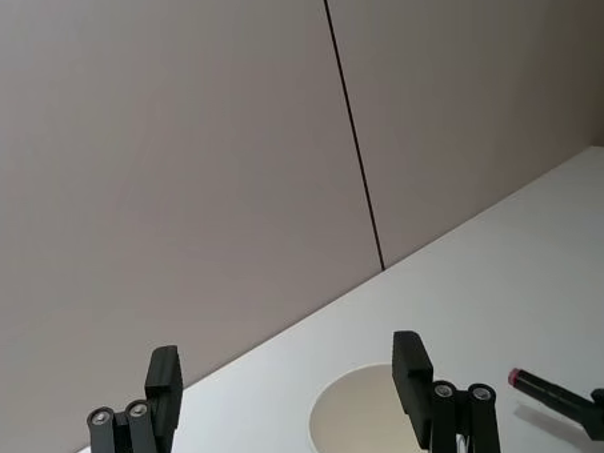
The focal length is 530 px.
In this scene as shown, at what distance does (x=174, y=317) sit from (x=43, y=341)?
0.392 ft

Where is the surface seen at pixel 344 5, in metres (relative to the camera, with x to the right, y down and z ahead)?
(0.044, -0.227, 0.528)

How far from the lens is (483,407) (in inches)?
6.23

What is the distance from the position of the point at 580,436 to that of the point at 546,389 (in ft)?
0.184

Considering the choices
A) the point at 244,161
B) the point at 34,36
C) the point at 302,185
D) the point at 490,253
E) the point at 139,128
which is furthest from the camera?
the point at 490,253

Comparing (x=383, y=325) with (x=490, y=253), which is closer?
(x=383, y=325)

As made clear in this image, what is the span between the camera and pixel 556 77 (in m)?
0.740

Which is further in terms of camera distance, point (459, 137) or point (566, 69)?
point (566, 69)

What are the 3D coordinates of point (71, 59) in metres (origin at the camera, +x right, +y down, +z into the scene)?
(-0.186, -0.135, 0.402)

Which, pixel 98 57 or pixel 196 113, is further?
pixel 196 113

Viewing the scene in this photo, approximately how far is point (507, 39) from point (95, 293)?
574 mm

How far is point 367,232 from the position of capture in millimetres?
624

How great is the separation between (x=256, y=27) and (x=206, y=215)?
0.610 feet

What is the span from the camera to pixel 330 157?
568mm

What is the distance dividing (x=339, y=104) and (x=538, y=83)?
0.332 meters

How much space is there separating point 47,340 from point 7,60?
0.238 m

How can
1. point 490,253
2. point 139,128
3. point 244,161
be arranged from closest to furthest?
point 139,128, point 244,161, point 490,253

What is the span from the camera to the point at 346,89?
21.92 inches

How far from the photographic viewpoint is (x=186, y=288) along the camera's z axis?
1.683 feet

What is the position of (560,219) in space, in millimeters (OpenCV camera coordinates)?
(318, -10, 669)

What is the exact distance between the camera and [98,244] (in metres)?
0.454

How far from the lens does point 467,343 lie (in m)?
0.506

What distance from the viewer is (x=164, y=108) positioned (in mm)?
455
